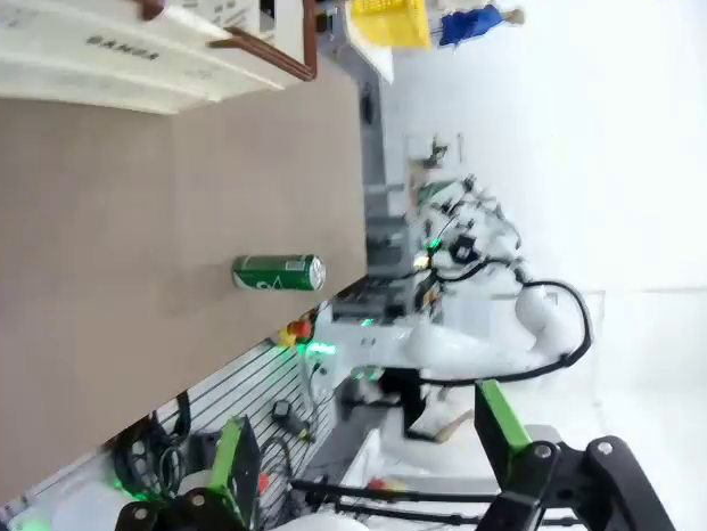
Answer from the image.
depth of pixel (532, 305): 105.5 cm
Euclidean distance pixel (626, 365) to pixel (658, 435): 132.2 cm
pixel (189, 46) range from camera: 26.8 cm
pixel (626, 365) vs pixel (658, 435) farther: pixel (626, 365)
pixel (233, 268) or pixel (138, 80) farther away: pixel (233, 268)
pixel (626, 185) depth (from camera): 366.3 cm
